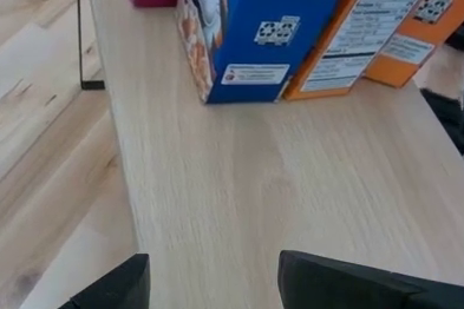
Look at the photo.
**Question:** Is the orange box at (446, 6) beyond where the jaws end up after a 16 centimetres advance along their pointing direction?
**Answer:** no

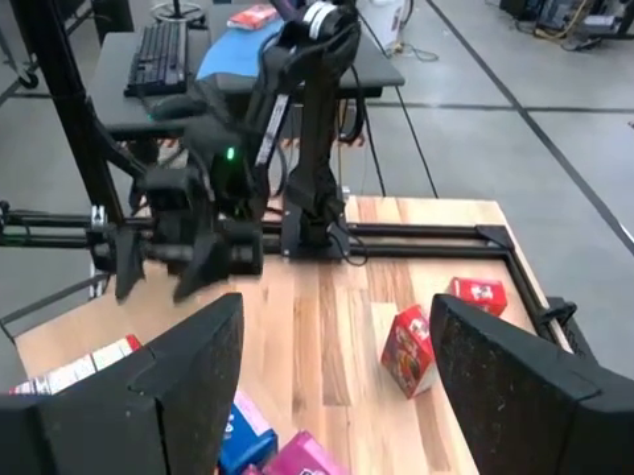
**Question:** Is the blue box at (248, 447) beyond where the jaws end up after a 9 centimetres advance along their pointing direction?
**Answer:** yes

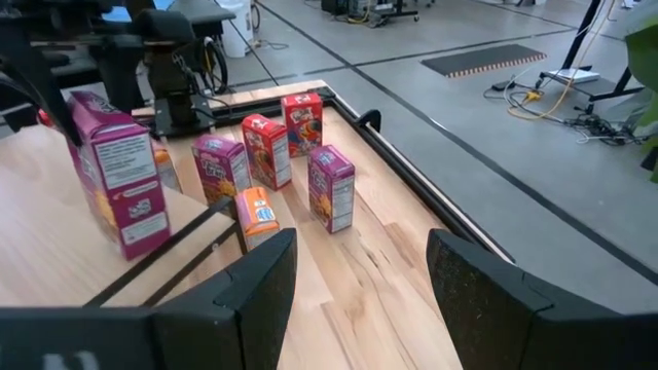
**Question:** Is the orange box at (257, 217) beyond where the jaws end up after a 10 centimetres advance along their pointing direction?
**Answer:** yes

